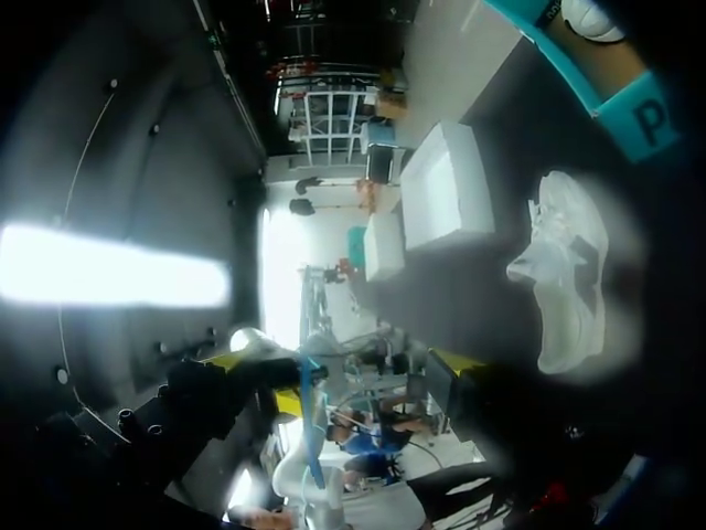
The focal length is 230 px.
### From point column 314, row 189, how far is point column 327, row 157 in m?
About 0.80 m

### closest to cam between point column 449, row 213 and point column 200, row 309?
Point column 449, row 213

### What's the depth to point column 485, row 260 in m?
About 0.50 m

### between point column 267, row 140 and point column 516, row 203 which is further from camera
Point column 267, row 140

